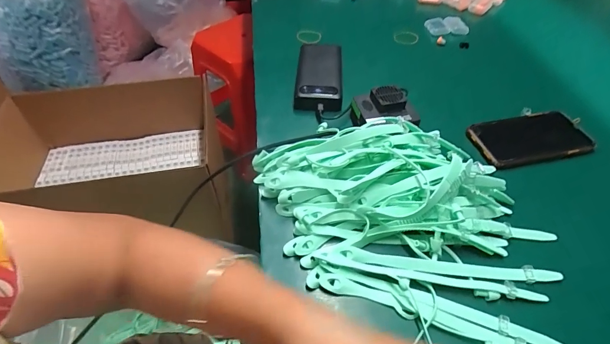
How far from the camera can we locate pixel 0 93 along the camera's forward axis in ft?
4.244

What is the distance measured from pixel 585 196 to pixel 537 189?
0.064 m

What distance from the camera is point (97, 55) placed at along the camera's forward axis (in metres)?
1.823

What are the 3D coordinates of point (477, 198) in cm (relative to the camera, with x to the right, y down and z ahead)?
(19.9, 3.0, 39.6)

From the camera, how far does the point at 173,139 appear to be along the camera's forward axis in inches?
43.31

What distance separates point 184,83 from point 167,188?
357 mm

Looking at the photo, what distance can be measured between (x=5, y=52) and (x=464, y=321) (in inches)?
80.12

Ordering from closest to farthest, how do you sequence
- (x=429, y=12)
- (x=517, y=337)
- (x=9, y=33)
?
(x=517, y=337) < (x=429, y=12) < (x=9, y=33)

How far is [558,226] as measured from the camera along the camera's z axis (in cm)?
53.0

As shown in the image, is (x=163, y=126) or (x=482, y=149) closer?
(x=482, y=149)

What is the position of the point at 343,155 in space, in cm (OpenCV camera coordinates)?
(4.4, -1.9, 39.8)

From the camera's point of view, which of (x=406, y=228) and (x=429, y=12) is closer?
(x=406, y=228)

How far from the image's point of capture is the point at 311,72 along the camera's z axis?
54.0 centimetres

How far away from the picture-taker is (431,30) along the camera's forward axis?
674 millimetres

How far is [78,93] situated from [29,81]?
903mm

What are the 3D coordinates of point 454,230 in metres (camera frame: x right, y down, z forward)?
(0.158, 0.061, 0.362)

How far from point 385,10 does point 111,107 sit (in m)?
0.804

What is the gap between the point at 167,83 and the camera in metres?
0.968

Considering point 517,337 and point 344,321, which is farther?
point 517,337

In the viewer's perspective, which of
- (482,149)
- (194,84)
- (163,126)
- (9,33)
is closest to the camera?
(482,149)

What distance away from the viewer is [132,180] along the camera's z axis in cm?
73.4

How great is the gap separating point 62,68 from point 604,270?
2.032 m

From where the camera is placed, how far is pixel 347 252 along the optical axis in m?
0.357
